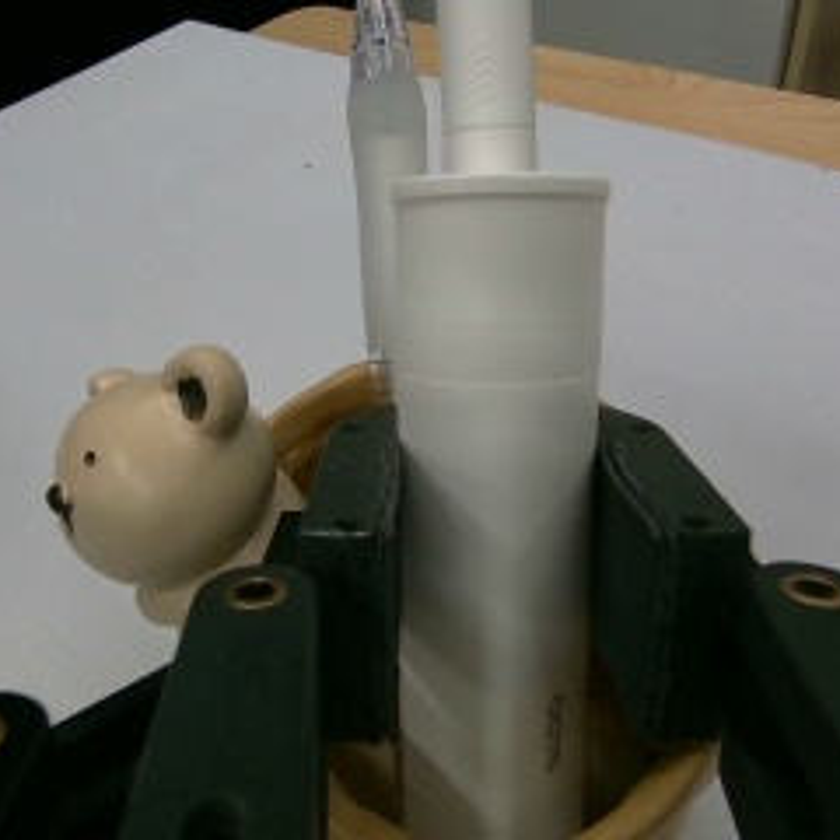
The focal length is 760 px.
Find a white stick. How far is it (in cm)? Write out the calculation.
Position in the image: (488, 82)
Edge pixels: (442, 88), (532, 84)
Apparent size = sqrt((532 - 442)^2 + (88 - 84)^2) = 90 px
Real size: about 1.0 cm
Distance from the camera = focal length * real size / apparent size = 760 * 1.0 / 90 = 8.4 cm
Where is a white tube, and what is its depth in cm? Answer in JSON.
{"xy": [498, 456], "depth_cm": 8.5}
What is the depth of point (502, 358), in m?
0.08
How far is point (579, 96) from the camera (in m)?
0.39
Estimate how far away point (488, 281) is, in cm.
8.2
